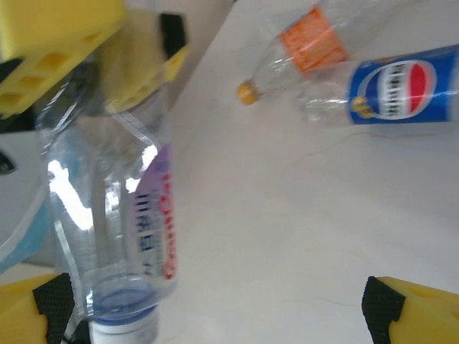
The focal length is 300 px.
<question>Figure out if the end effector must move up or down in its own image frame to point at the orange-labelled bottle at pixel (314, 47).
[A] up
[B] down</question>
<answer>[A]</answer>
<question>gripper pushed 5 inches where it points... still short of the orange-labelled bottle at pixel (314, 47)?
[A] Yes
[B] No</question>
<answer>[A]</answer>
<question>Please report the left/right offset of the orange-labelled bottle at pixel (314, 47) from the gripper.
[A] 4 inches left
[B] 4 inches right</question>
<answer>[B]</answer>
